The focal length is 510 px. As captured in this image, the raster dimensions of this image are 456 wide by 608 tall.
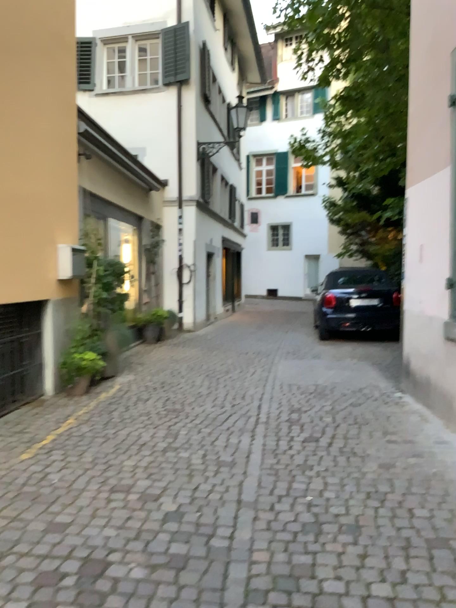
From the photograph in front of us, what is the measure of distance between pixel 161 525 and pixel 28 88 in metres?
3.79

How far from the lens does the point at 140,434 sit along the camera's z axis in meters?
3.94

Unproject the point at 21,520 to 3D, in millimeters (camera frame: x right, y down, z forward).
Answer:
(-1048, 1136, 2594)

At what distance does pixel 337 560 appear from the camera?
2.26m

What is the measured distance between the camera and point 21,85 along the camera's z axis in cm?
433

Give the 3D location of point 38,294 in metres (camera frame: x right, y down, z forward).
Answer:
(-1.74, -0.03, 4.68)

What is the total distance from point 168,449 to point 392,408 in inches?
85.0

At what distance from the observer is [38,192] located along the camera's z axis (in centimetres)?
466

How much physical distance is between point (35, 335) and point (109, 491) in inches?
89.9

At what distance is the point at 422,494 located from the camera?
2.91 m

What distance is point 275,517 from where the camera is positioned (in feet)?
8.70

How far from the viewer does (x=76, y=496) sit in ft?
9.41

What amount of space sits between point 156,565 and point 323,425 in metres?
2.28

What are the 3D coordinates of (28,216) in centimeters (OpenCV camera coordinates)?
(-176, -72, 450)

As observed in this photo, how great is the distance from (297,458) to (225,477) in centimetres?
59

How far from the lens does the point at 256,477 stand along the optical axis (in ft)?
10.4

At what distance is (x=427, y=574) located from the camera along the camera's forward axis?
85.0 inches
